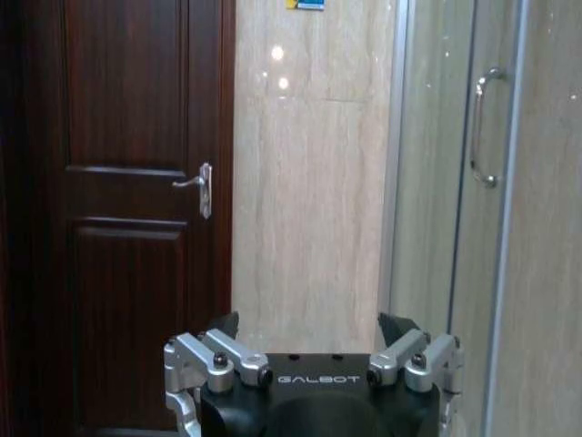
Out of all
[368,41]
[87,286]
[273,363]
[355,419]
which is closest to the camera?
[355,419]

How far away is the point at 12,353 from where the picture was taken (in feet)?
3.262

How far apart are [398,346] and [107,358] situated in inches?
49.37

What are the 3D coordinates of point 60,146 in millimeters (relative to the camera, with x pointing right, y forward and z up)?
(-829, 1033, 210)

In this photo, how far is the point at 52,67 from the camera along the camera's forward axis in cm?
101.7

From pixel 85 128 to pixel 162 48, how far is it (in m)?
0.349

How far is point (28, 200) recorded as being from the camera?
1019mm

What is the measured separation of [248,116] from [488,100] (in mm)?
651

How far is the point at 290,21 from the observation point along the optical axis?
3.003 feet

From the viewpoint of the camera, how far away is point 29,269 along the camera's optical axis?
40.56 inches

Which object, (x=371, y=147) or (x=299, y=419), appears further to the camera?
(x=371, y=147)

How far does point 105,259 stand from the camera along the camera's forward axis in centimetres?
106.4

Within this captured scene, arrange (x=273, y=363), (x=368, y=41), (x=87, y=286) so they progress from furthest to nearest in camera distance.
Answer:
1. (x=87, y=286)
2. (x=368, y=41)
3. (x=273, y=363)

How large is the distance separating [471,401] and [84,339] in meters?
1.244

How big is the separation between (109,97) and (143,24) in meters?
0.226

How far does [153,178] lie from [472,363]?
1022 mm

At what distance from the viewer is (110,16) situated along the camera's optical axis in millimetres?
1007

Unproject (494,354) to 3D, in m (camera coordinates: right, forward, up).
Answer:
(0.351, 0.507, -0.170)

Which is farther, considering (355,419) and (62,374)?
(62,374)

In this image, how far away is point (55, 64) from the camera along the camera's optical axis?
1016mm

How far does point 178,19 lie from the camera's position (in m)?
1.006

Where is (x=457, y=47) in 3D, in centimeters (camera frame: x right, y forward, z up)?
(34.5, 60.9, 27.8)

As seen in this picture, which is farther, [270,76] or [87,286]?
[87,286]
